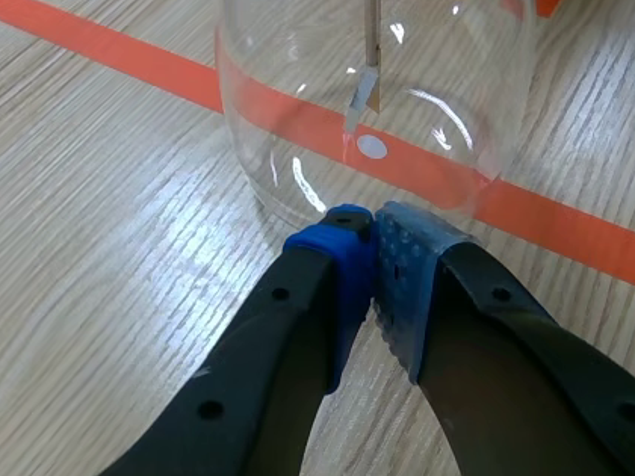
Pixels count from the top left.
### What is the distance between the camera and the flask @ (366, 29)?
approximately 0.140 m

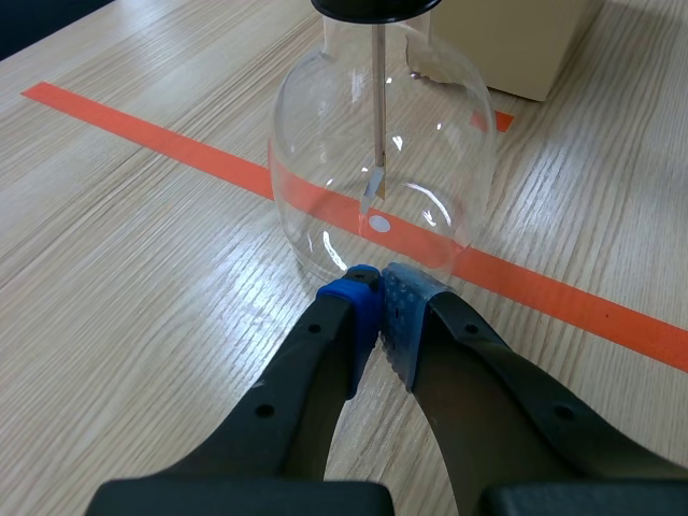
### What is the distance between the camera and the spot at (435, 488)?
approximately 0.150 m

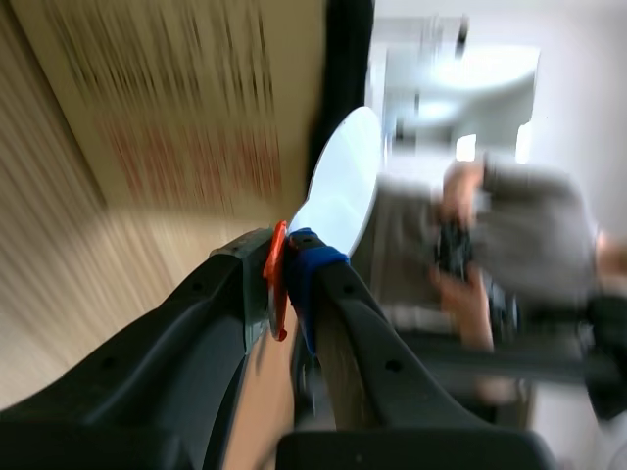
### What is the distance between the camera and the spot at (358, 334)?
approximately 0.072 m

